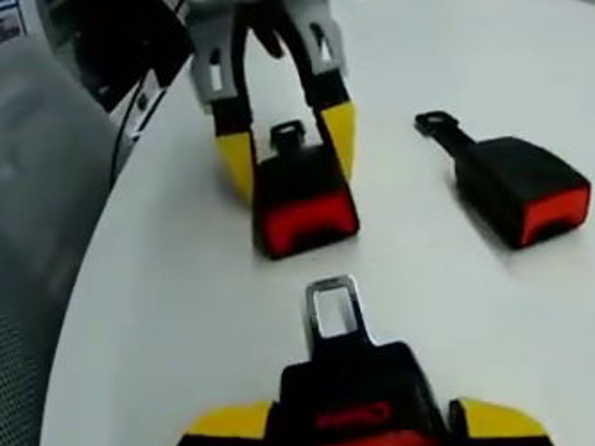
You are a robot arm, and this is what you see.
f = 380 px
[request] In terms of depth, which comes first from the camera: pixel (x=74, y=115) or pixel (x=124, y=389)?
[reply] pixel (x=124, y=389)
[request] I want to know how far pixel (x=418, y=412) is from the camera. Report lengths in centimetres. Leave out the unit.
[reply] 9.6
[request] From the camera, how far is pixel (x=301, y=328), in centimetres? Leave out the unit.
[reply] 15.7
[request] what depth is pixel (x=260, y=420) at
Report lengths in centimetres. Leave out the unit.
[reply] 9.2
